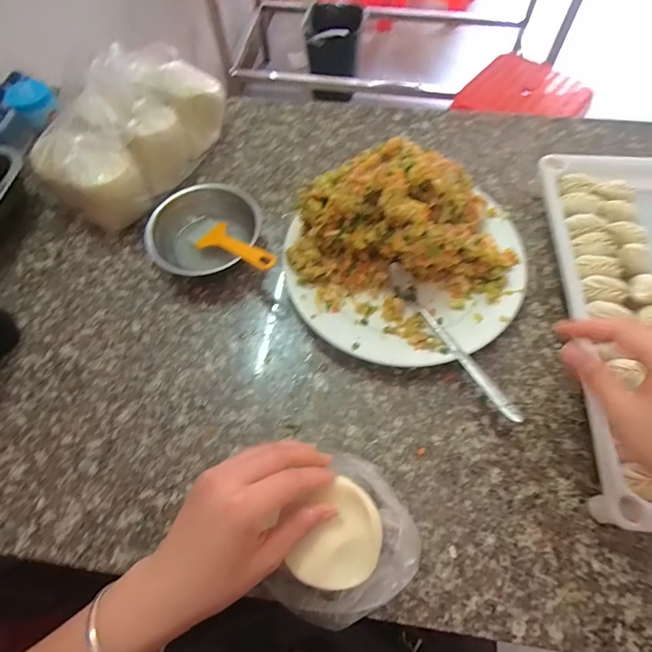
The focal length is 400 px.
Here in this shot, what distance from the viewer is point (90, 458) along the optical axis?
14.72 inches

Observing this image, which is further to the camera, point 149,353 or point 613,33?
point 613,33

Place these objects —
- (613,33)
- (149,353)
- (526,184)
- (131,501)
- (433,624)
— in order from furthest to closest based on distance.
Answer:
(613,33)
(526,184)
(149,353)
(131,501)
(433,624)

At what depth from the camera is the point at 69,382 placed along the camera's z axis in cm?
40.6

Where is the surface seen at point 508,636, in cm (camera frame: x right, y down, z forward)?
(13.6, 23.1, 30.1)

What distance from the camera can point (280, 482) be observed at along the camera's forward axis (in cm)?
25.8

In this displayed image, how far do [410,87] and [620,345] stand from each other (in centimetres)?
141.9

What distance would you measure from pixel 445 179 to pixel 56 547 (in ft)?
1.521

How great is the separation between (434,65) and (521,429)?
6.980 feet

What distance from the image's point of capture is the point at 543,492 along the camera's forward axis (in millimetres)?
344

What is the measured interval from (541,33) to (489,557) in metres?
1.850

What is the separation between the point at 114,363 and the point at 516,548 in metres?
0.407

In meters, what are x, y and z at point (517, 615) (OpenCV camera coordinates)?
(0.145, 0.219, 0.306)

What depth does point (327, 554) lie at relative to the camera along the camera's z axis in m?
0.280

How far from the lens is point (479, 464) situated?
35.5 cm

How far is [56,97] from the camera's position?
484 millimetres

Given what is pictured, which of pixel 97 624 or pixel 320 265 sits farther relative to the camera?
pixel 320 265

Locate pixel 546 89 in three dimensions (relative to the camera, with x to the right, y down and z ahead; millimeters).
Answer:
(542, -581, 995)

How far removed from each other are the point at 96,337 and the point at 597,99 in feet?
8.554

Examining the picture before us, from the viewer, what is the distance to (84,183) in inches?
17.31

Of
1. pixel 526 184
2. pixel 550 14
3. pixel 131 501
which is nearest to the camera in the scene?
pixel 131 501

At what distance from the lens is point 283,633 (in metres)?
0.364

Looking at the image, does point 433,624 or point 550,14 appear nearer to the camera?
point 433,624
